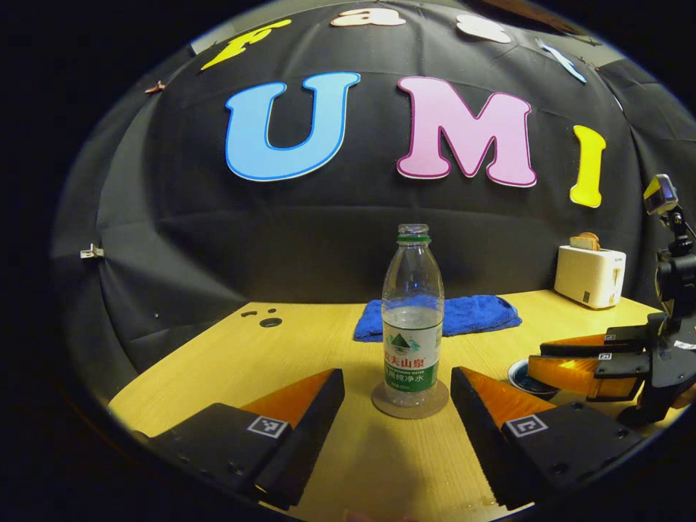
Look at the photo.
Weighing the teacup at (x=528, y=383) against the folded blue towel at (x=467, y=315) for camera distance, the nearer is the teacup.
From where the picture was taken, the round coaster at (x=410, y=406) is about 20.7 centimetres away.
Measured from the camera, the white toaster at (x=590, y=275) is 32.9 centimetres away.
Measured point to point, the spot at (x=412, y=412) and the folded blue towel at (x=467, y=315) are 30.3 centimetres apart.
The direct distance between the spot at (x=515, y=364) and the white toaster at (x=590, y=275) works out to 42.4 centimetres.
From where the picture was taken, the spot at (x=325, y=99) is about 38.5 centimetres away.
